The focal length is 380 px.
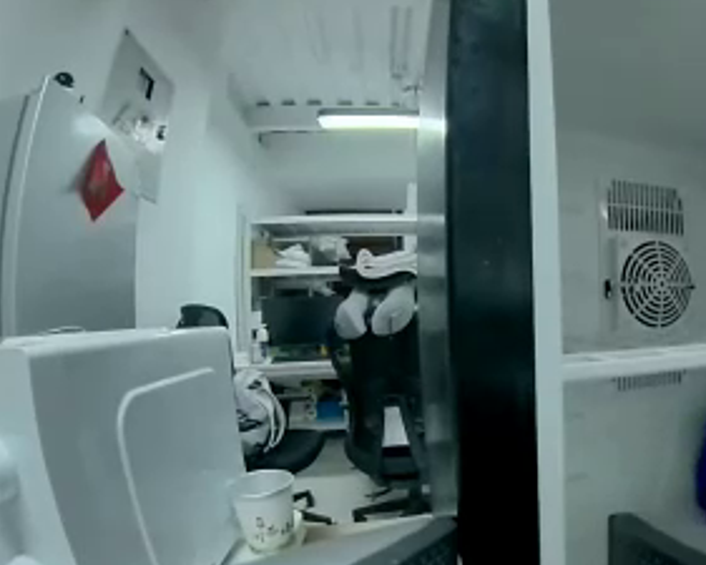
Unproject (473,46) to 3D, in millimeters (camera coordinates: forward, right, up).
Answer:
(90, 26, 63)

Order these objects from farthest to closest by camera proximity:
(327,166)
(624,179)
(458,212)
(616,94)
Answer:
(327,166), (624,179), (616,94), (458,212)

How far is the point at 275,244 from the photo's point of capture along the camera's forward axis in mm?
3625

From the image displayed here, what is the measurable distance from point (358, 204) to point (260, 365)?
179.7cm

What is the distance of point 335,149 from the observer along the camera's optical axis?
12.366 feet

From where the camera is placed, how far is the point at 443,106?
0.102 m

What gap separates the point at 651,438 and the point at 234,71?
11.549ft

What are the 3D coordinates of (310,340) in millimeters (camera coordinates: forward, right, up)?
(3089, -337, -439)

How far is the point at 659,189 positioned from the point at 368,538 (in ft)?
1.207

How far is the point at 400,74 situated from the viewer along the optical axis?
2.938 m

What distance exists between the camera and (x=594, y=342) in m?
0.270

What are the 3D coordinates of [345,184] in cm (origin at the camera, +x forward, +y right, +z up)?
(382.8, -9.8, 93.6)

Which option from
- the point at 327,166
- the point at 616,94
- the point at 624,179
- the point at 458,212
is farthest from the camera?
the point at 327,166

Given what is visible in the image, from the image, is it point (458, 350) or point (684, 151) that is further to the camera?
point (684, 151)

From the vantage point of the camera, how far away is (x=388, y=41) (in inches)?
101.23

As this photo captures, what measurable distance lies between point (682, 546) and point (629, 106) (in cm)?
30.4

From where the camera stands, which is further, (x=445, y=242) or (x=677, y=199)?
(x=677, y=199)

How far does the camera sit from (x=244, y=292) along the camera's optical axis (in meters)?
3.277

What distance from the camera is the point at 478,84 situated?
0.089m

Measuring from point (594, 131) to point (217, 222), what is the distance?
2.869 meters

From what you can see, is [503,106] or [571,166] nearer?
[503,106]

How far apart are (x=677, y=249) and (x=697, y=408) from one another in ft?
0.546

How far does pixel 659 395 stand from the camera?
0.846 ft
